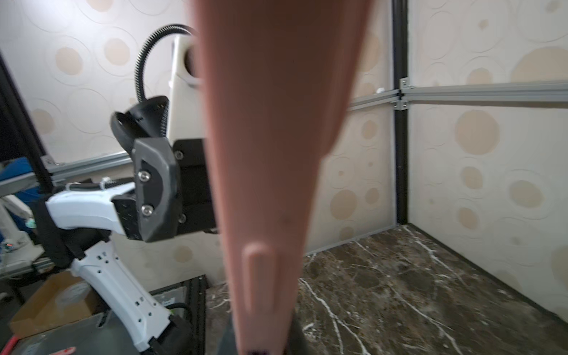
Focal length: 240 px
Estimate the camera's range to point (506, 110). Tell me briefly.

563 mm or so.

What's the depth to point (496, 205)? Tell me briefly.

637 mm from the camera.

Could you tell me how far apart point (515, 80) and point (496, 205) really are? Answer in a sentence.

I get 274 mm.

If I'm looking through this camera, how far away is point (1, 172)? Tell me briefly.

Looks like 736 mm.

